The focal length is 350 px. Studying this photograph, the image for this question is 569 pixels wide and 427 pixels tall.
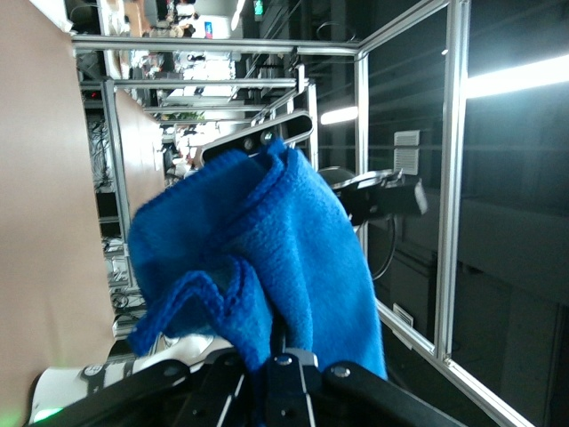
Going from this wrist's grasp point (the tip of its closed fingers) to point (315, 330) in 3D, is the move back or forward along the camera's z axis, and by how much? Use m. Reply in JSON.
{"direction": "back", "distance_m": 0.019}

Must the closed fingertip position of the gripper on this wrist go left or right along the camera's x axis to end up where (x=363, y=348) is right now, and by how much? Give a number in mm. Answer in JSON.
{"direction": "right", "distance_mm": 45}

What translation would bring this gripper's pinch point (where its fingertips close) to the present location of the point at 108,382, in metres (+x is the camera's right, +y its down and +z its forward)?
(-0.346, 0.265, 0.514)

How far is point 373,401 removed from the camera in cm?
9.6

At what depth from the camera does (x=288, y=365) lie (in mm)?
115

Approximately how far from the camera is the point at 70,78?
1.17m

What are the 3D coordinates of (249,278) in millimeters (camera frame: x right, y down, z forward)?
(-14, 22, 126)

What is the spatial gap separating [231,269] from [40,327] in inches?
35.24

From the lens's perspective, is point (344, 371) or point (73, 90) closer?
point (344, 371)

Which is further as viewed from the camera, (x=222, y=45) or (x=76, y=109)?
(x=222, y=45)

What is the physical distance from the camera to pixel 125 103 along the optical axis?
2.31 m

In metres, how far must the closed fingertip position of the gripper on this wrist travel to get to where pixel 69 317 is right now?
1.02

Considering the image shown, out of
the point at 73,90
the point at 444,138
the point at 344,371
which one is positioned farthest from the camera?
the point at 73,90

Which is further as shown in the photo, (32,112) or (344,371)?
(32,112)

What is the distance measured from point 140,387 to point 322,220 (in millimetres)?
90

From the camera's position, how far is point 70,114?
112.7 centimetres

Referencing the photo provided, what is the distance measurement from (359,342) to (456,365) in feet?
3.68

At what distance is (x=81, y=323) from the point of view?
1033mm

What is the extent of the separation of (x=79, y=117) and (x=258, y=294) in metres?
1.36

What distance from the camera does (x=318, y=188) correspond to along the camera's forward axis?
0.15 m

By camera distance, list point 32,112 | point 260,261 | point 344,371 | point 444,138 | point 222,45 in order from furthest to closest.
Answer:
point 222,45, point 444,138, point 32,112, point 260,261, point 344,371

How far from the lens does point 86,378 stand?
0.69 metres

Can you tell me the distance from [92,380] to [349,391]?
0.76 metres

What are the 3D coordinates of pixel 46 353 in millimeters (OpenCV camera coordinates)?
(-570, 323, 808)

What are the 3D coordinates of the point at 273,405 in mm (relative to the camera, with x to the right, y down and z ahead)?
(-4, 49, 90)

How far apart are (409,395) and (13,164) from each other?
0.92 meters

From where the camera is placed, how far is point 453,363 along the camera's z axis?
1.08 metres
